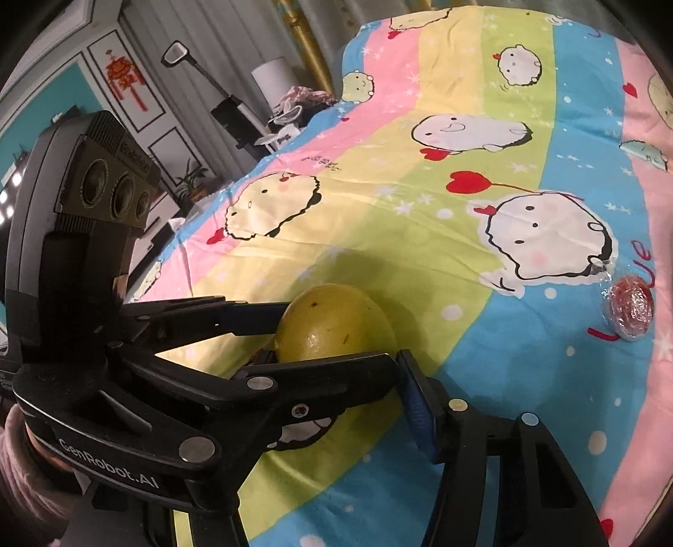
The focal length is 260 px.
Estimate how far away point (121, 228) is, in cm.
8.6
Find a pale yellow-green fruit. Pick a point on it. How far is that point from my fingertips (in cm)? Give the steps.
Where the fingertips would meet: at (336, 359), depth ≈ 12.9 cm
Pale yellow-green fruit: at (332, 319), depth ≈ 9.9 cm
Forward = object depth - fingertip depth = 9.9 - 12.9 = -3.0 cm
Right of the fingertips ≈ -0.2 cm
Down from the fingertips ≈ -2.4 cm
Distance = sqrt(forward^2 + right^2 + down^2) = sqrt((-3.0)^2 + (-0.2)^2 + (-2.4)^2) = 3.8 cm
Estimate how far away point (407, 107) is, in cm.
37.3
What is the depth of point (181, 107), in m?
1.427
